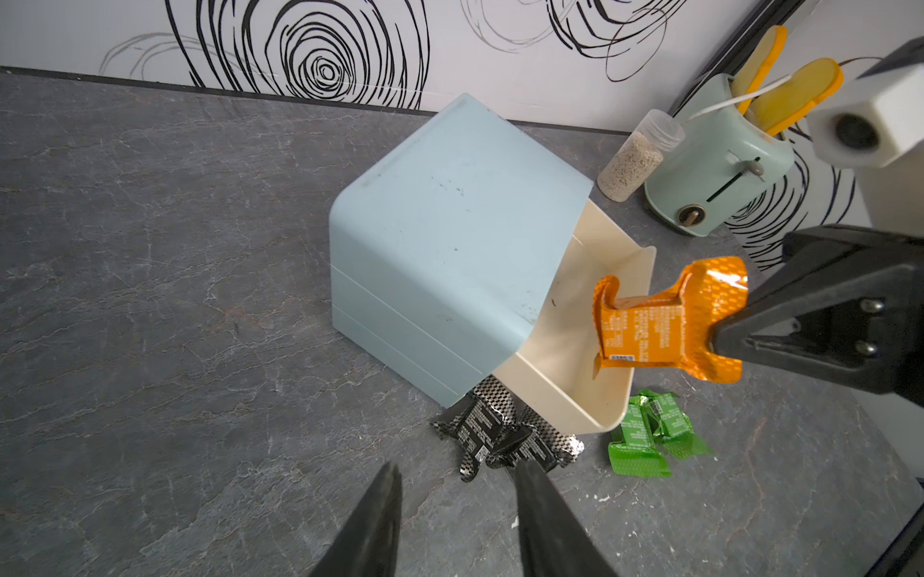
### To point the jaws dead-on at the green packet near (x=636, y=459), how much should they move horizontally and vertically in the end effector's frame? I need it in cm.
18.5 right and 20.9 down

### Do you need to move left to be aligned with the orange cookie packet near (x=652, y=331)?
no

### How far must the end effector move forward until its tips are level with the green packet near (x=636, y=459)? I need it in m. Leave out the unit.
0.163

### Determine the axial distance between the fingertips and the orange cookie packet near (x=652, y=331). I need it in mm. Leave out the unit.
93

